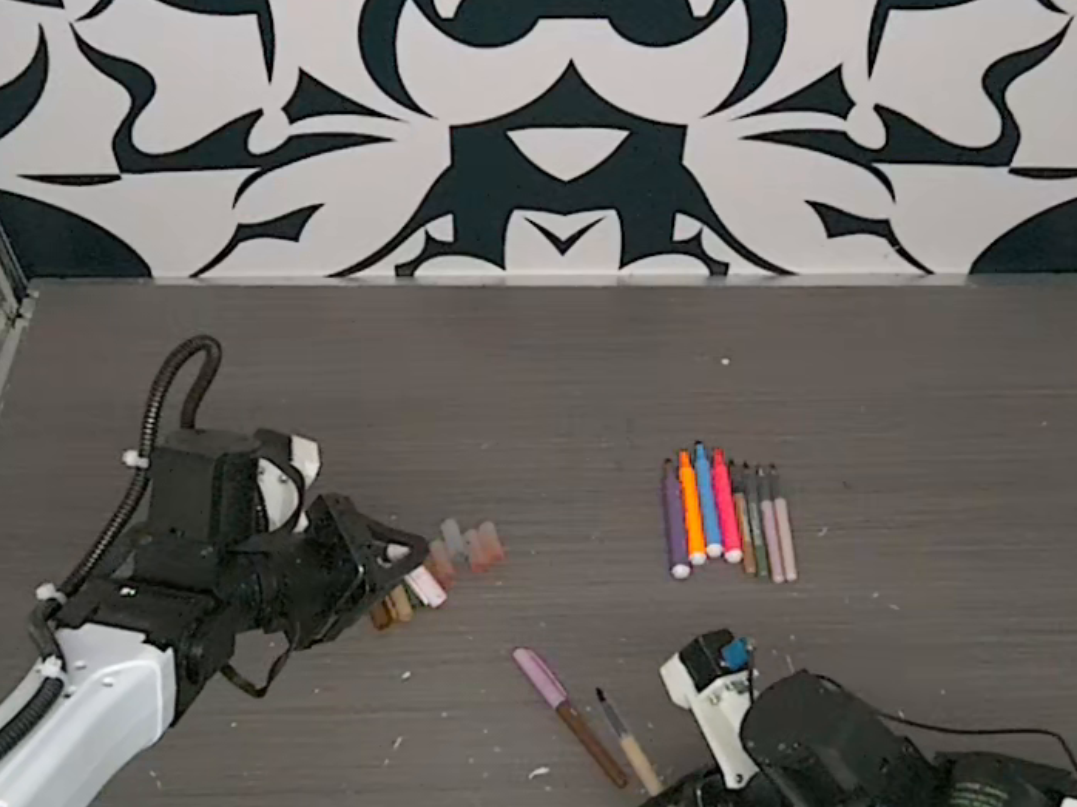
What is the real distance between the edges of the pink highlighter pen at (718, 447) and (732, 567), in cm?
11.7
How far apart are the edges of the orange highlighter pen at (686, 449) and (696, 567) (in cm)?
11.3
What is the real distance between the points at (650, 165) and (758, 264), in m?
0.177
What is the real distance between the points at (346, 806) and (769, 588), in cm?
39.3
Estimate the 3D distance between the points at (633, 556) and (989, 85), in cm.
56.1
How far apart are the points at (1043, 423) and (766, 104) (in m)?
0.406
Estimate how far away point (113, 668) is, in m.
0.575
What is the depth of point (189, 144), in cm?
115.2
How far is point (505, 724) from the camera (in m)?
0.933
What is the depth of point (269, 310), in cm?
122.8
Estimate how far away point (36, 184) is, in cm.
116.2
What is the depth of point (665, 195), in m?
1.190
